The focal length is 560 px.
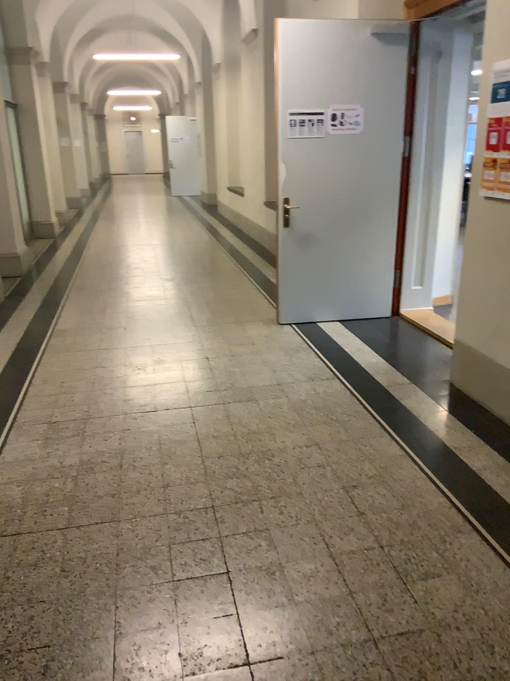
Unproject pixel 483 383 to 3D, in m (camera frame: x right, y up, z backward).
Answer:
(1.33, -0.29, -3.26)

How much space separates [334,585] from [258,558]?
31 centimetres

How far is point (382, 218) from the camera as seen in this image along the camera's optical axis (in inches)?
186

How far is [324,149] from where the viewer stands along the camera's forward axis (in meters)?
4.48

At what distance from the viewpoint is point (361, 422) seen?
3162 mm

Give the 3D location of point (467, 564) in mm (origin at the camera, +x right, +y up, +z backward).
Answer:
(789, -852, -2082)

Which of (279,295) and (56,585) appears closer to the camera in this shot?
(56,585)

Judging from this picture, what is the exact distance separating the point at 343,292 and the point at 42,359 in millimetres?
2500

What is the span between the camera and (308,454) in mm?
2842

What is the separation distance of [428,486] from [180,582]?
1.19 meters

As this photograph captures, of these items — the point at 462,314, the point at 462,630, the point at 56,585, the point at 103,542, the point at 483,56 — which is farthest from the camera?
the point at 462,314

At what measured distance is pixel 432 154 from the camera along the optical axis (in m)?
4.68

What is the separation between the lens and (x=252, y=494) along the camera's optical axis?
8.28ft

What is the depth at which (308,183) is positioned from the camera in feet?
14.9

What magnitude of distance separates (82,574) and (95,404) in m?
1.48

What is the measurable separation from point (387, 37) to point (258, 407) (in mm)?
3011

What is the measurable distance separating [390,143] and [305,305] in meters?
1.49

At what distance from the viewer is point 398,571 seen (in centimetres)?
205

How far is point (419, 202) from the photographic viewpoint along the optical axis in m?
4.82

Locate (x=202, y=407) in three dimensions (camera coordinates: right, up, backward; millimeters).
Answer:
(-313, -444, -3385)

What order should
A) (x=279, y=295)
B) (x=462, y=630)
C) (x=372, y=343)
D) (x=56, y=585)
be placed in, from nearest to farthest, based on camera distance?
(x=462, y=630), (x=56, y=585), (x=372, y=343), (x=279, y=295)

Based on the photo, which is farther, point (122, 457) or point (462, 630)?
point (122, 457)

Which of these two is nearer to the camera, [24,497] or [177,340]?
[24,497]
